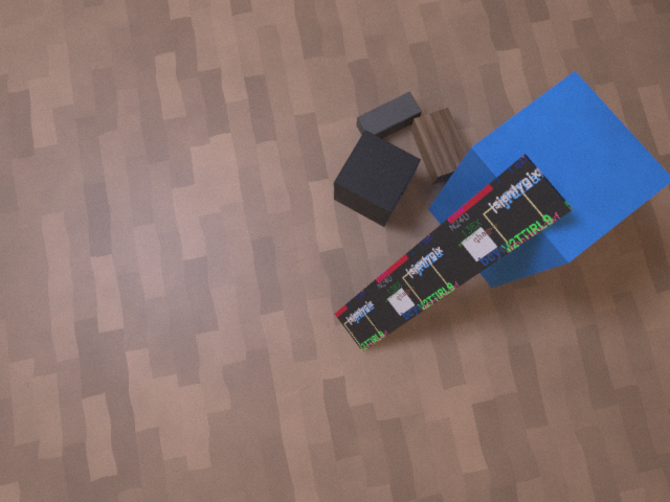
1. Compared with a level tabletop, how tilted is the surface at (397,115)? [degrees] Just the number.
1
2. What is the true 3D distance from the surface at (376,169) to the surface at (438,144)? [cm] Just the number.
8
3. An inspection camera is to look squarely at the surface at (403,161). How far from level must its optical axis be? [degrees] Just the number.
90
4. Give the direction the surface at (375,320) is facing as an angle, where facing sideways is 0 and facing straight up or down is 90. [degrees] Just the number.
39
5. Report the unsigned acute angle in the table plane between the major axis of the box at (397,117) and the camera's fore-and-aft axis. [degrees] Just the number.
64
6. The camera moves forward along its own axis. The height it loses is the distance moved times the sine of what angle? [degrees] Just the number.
80
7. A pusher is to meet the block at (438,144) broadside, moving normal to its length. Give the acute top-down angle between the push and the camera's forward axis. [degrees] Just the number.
70
